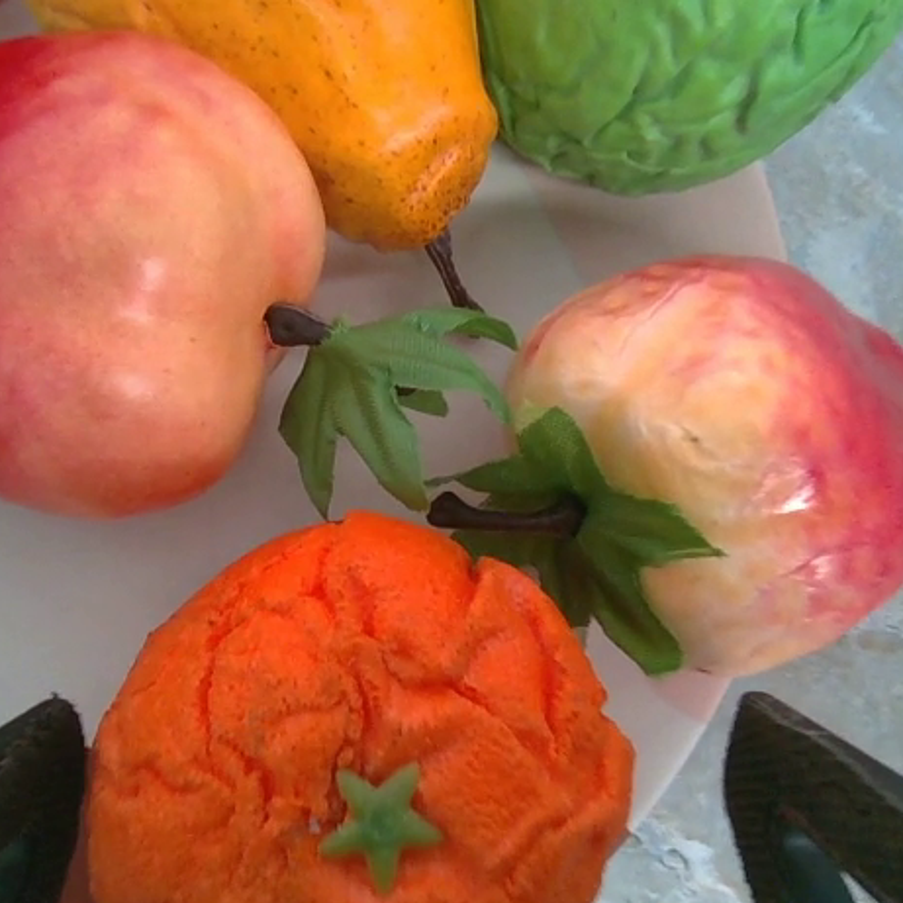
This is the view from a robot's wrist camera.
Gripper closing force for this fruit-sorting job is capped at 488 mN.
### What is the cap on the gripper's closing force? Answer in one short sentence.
The closing force is capped at 488 mN.

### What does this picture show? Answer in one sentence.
Several artificial-looking fruits, some with leaves, sit on a pale plate, with two dark gripper fingers at the bottom edges.

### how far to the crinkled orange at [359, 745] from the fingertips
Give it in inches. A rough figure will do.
1 inch

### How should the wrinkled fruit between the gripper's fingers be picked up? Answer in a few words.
Gently, gripping both sides

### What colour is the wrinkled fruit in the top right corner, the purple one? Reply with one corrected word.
Green

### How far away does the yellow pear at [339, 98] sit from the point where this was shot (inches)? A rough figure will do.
4 inches

